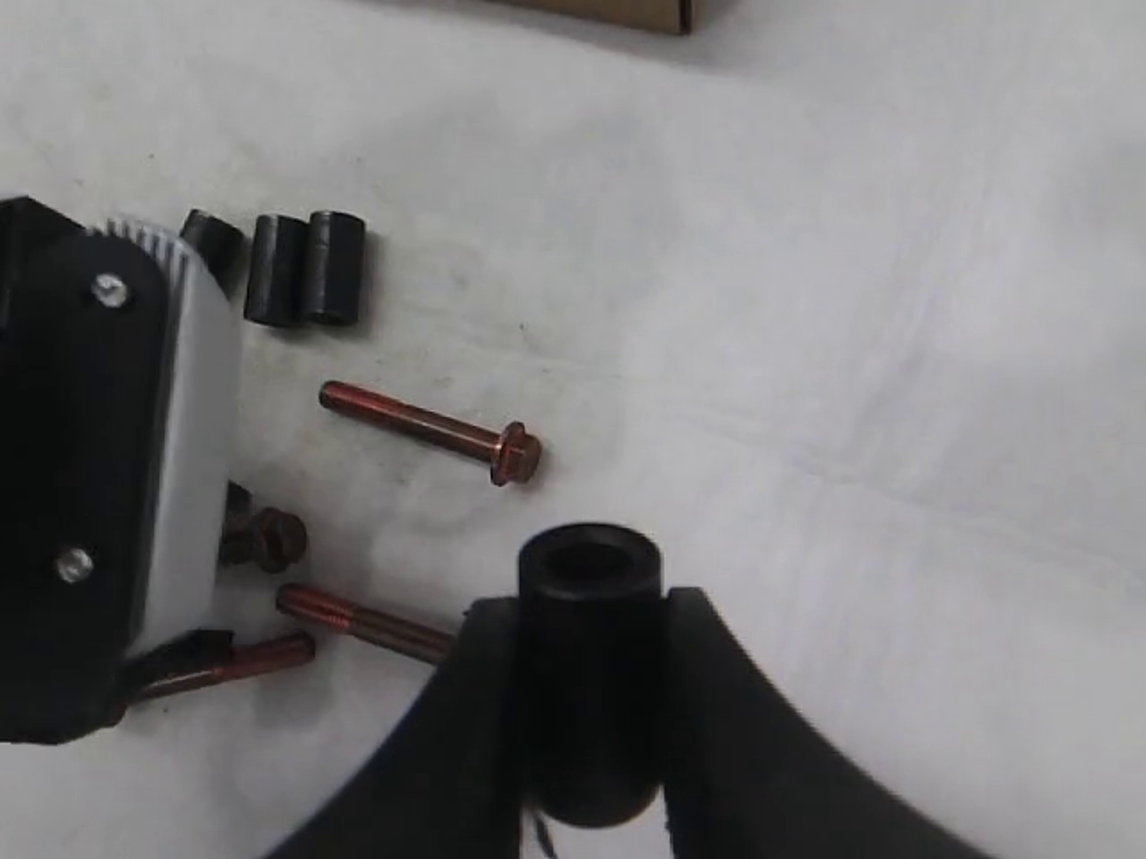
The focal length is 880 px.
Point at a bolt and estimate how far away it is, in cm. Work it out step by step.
Position in the image: (432, 432)
Edges: (343, 416), (539, 461)
Apparent size = sqrt((539 - 343)^2 + (461 - 416)^2) = 201 px
Actual size: about 6.6 cm
Distance = focal length * actual size / apparent size = 880 * 6.6 / 201 = 28.9 cm
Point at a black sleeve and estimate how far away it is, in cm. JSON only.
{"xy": [590, 688], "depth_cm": 10.3}
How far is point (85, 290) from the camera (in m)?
0.151
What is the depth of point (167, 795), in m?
0.292
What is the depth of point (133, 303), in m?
0.152
